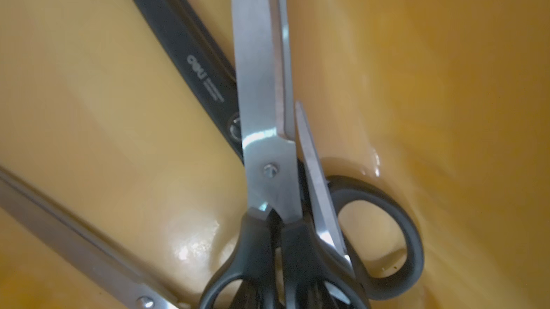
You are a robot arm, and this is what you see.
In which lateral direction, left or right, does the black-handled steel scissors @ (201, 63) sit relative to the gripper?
Left
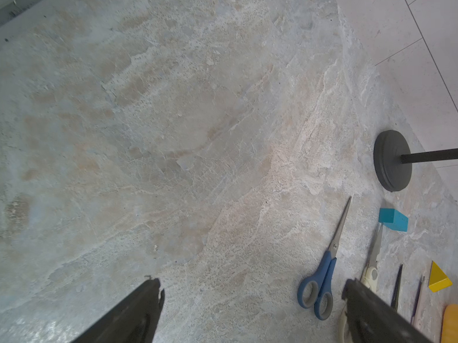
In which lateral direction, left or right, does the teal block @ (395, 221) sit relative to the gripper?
Right
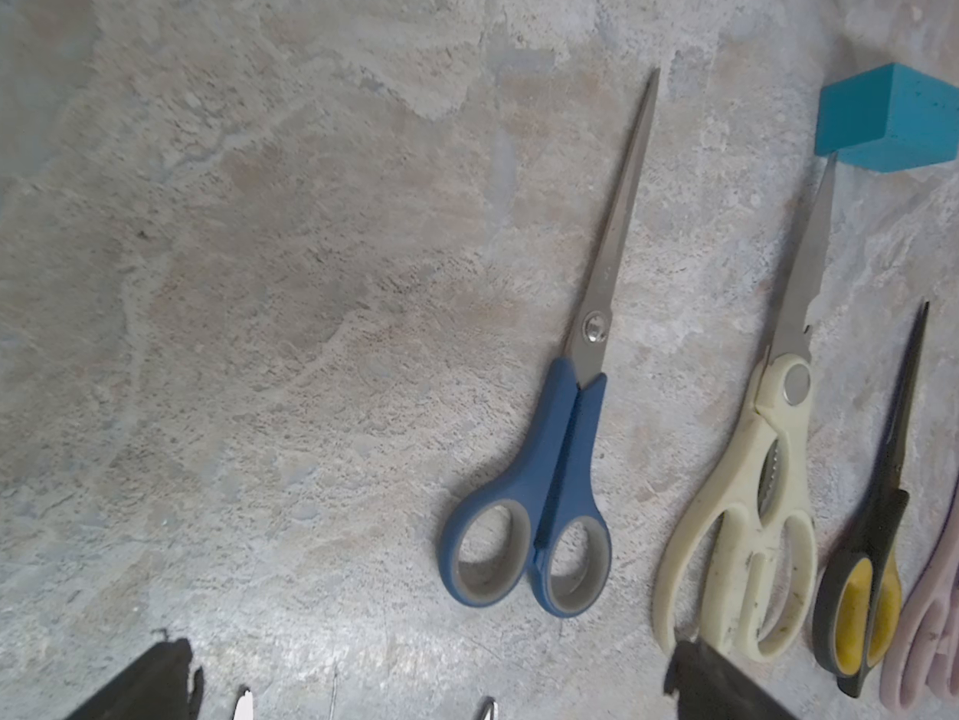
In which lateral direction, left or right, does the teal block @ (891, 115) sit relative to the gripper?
Right
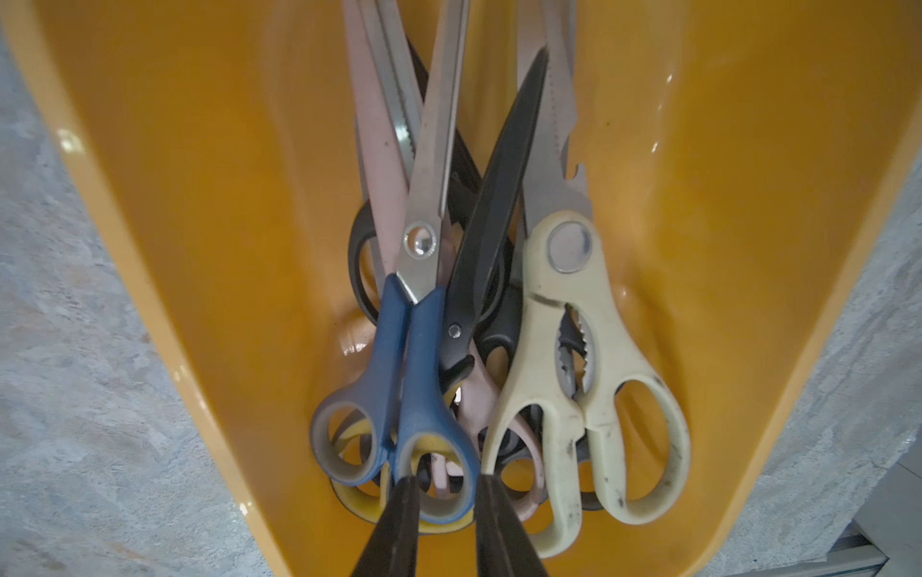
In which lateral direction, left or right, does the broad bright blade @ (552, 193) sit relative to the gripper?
Right
